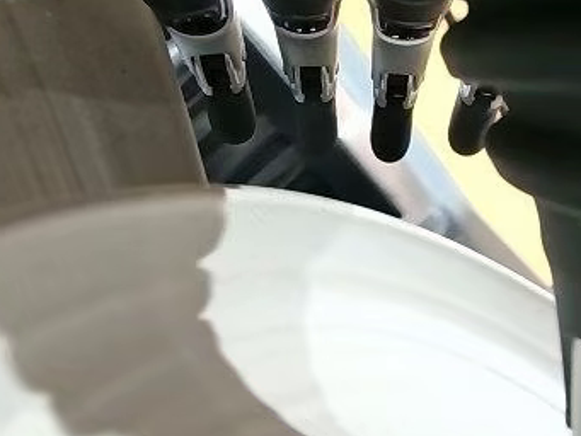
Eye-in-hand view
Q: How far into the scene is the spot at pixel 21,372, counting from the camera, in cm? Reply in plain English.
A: The estimated depth of the spot at pixel 21,372 from the camera is 14.8 centimetres.
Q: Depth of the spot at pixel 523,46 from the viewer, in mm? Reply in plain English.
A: The spot at pixel 523,46 sits 60 millimetres from the camera.
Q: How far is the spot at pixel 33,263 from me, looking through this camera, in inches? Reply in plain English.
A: In this image, the depth of the spot at pixel 33,263 is roughly 5.9 inches.
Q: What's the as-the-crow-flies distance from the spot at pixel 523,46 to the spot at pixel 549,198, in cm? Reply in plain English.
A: The vector from the spot at pixel 523,46 to the spot at pixel 549,198 has a length of 1.9 centimetres.
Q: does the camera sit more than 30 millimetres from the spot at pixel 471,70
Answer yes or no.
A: Yes
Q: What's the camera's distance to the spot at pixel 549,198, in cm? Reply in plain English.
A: In camera coordinates, the spot at pixel 549,198 has a depth of 6.6 centimetres.
